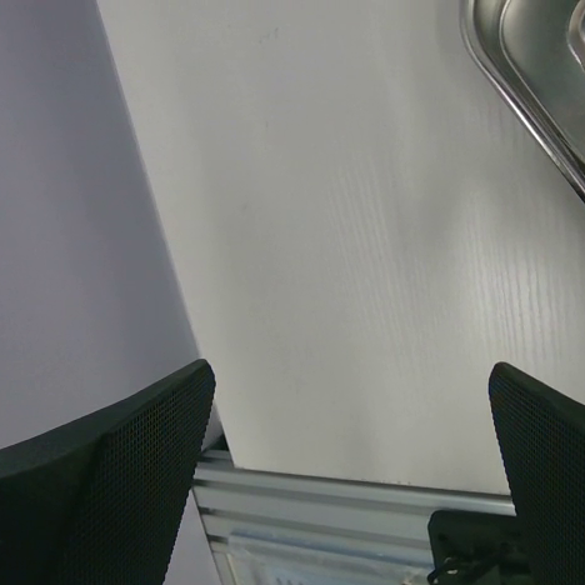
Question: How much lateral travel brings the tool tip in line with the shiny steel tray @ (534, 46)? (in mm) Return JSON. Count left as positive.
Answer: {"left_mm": -82}

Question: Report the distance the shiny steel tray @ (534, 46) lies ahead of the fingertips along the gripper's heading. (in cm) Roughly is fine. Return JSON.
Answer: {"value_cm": 15}

